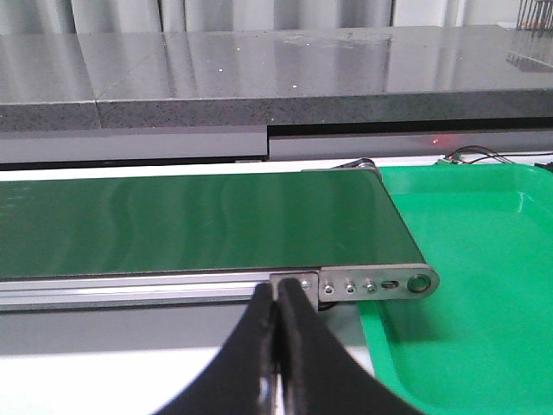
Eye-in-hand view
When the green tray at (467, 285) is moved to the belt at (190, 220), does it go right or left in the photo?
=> Left
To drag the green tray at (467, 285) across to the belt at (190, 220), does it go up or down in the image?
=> Up
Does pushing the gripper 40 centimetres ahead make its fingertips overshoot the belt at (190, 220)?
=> Yes
